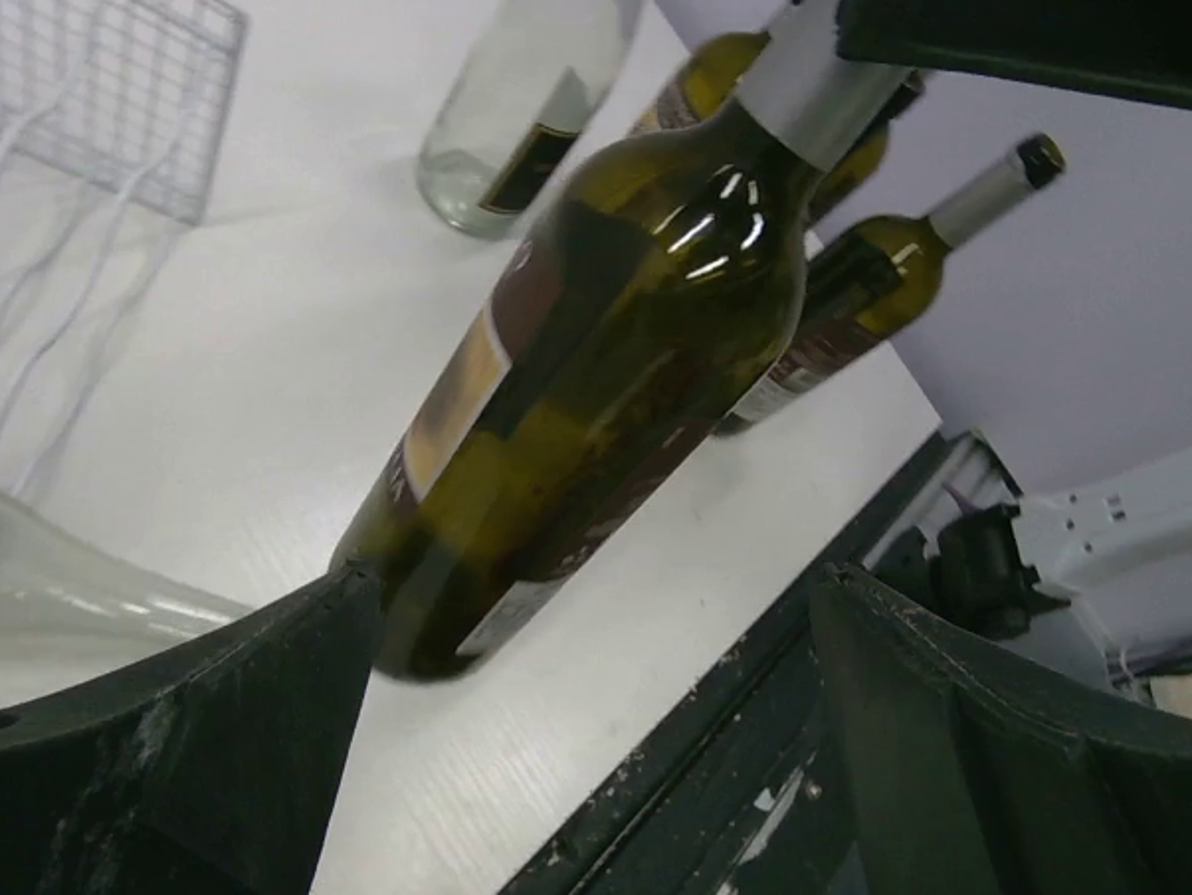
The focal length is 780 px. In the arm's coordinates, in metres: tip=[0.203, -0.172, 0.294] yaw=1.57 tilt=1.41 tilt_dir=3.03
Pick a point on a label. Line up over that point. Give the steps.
Label: pixel (527, 598)
Going straight down, the gripper lands at: (280, 773)
Gap right in the image: about 0.030 m
Gap up in the image: about 0.032 m
Image right, in the arm's axes = (cos(yaw), sin(yaw)) = (cos(1.57), sin(1.57)) = (0.001, 1.000)
Image up, in the arm's axes = (-sin(yaw), cos(yaw)) = (-1.000, 0.001)
Move = gap right * image right + gap up * image up = 0.030 * (0.001, 1.000) + 0.032 * (-1.000, 0.001) = (-0.032, 0.030) m
Goal = tip + move = (0.203, -0.172) + (-0.032, 0.030) = (0.171, -0.142) m
Length of the move = sqrt((-0.032)^2 + 0.030^2) = 0.044 m
Lined up before moving (within 0.02 m)? 0.044 >= 0.02, so no
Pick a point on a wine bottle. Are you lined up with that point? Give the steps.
Wine bottle: pixel (715, 68)
Going straight down, the gripper lands at: (280, 773)
Gap right in the image: about 0.122 m
Gap up in the image: about 0.374 m
Image right, in the arm's axes = (cos(yaw), sin(yaw)) = (cos(1.57), sin(1.57)) = (0.001, 1.000)
Image up, in the arm's axes = (-sin(yaw), cos(yaw)) = (-1.000, 0.001)
Move = gap right * image right + gap up * image up = 0.122 * (0.001, 1.000) + 0.374 * (-1.000, 0.001) = (-0.374, 0.122) m
Goal = tip + move = (0.203, -0.172) + (-0.374, 0.122) = (-0.171, -0.050) m
Length of the move = sqrt((-0.374)^2 + 0.122^2) = 0.393 m
Lined up (within 0.02 m)? 0.393 >= 0.02, so no
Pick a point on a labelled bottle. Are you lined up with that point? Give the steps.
Labelled bottle: pixel (539, 74)
Going straight down, the gripper lands at: (280, 773)
Gap right in the image: about 0.035 m
Gap up in the image: about 0.361 m
Image right, in the arm's axes = (cos(yaw), sin(yaw)) = (cos(1.57), sin(1.57)) = (0.001, 1.000)
Image up, in the arm's axes = (-sin(yaw), cos(yaw)) = (-1.000, 0.001)
Move = gap right * image right + gap up * image up = 0.035 * (0.001, 1.000) + 0.361 * (-1.000, 0.001) = (-0.361, 0.035) m
Goal = tip + move = (0.203, -0.172) + (-0.361, 0.035) = (-0.158, -0.137) m
Length of the move = sqrt((-0.361)^2 + 0.035^2) = 0.363 m
Lined up (within 0.02 m)? 0.363 >= 0.02, so no
